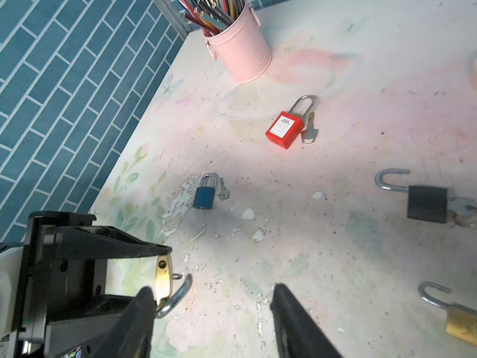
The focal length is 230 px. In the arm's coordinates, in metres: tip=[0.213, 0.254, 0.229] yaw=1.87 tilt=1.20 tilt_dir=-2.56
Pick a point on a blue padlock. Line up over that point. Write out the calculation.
Blue padlock: at (205, 192)
Where the gripper would land: (330, 325)
Offset right in the picture ≈ -0.145 m
Offset up in the picture ≈ 0.189 m
Picture right, in the arm's axes = (cos(yaw), sin(yaw)) = (cos(1.87), sin(1.87)) = (-0.295, 0.956)
Picture up, in the arm's axes = (-sin(yaw), cos(yaw)) = (-0.956, -0.295)
Move = offset right × picture right + offset up × picture up = -0.145 × (-0.295, 0.956) + 0.189 × (-0.956, -0.295) = (-0.138, -0.194) m
Goal = tip + move = (0.213, 0.254) + (-0.138, -0.194) = (0.075, 0.060) m
Distance to move = √((-0.138)² + (-0.194)²) = 0.238 m
Already lined up (within 0.02 m)? 0.238 ≥ 0.02, so no
